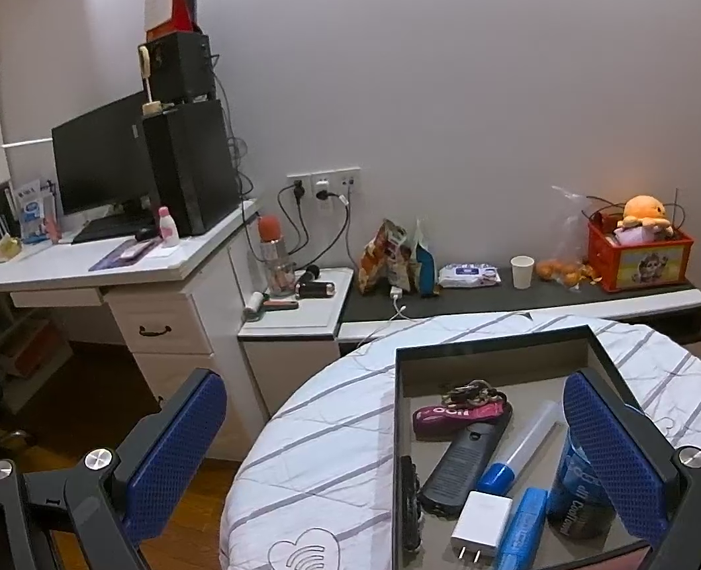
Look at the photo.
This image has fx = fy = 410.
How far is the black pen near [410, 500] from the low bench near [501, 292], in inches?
Approx. 40.0in
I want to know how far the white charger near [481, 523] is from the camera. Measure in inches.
Approx. 11.1in
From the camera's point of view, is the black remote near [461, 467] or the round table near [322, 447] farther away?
The round table
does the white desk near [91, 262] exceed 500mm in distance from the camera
Yes
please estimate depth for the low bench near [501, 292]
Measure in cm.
Approx. 123.1cm
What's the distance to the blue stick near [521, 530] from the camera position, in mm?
Approx. 272mm
